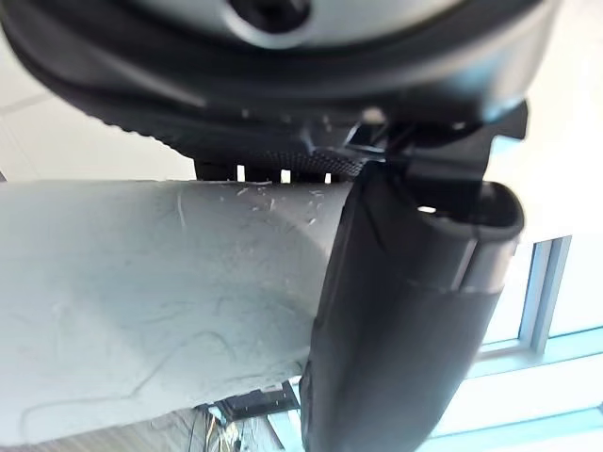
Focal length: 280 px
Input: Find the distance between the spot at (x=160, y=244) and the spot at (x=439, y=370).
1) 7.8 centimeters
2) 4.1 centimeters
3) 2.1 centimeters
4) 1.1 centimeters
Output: 1) 7.8 centimeters
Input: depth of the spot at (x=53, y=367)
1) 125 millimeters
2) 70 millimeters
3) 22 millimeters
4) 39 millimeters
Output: 2) 70 millimeters
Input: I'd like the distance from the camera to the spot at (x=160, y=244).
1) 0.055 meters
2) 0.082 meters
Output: 2) 0.082 meters
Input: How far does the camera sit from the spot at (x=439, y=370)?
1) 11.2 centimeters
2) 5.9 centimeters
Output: 2) 5.9 centimeters
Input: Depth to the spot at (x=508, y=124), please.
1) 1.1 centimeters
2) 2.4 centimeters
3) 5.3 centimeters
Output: 3) 5.3 centimeters
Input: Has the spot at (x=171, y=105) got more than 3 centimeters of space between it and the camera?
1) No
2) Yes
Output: 2) Yes
